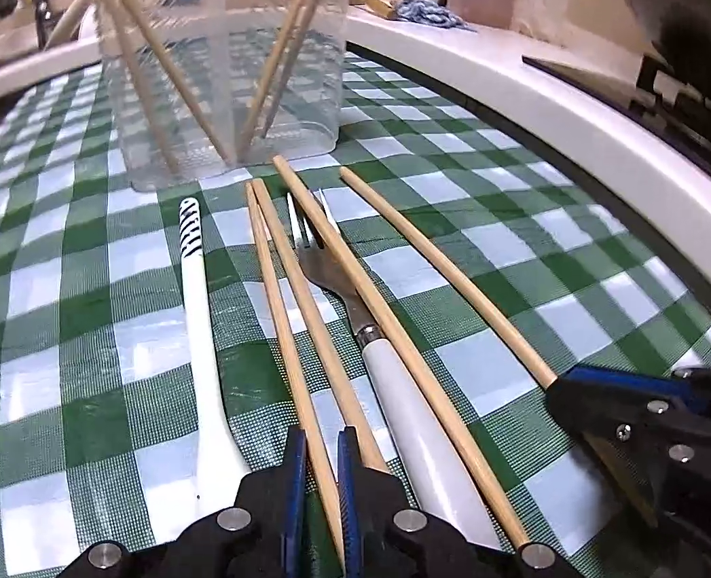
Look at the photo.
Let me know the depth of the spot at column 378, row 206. Roughly 22.3 cm from the viewpoint.
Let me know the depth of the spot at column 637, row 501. Roughly 11.0 cm from the viewpoint.
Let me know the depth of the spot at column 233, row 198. Roughly 22.1 cm from the viewpoint.
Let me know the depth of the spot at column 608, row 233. Roughly 24.0 cm from the viewpoint.
